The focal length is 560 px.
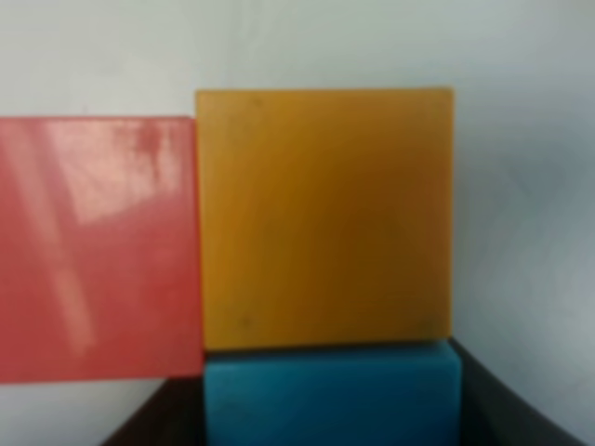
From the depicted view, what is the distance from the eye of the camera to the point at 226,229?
9.3 cm

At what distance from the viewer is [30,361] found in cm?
9.5

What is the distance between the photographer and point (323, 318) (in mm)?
95

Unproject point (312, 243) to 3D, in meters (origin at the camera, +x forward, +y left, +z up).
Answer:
(0.095, -0.003, -0.003)

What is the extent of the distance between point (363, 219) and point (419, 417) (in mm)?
35

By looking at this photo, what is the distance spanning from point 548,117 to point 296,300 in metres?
0.08

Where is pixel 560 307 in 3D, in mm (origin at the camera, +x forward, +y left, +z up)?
(134, -63, -19)

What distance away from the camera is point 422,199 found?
3.79 inches

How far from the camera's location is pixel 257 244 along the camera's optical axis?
94mm

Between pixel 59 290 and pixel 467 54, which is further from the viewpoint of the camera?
pixel 467 54

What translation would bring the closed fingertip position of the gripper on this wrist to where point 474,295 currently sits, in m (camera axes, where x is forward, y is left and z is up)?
(0.012, -0.037, 0.015)

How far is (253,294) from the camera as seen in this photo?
0.09 m

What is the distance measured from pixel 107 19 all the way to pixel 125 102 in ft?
0.06

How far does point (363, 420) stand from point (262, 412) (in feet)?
0.06

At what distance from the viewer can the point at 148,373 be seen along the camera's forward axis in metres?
0.10

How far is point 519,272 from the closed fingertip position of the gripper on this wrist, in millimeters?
53

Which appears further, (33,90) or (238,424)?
(33,90)

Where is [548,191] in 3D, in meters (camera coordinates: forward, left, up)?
(0.132, -0.059, 0.008)

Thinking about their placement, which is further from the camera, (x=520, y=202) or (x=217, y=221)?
(x=520, y=202)

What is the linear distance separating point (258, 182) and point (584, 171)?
8.3 cm

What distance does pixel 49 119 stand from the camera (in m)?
0.09

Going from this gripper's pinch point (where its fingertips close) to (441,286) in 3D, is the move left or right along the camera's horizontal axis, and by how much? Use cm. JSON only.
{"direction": "right", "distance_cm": 2.1}

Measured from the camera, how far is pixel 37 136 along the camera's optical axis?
0.301 feet

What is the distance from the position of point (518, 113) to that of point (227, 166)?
74 mm
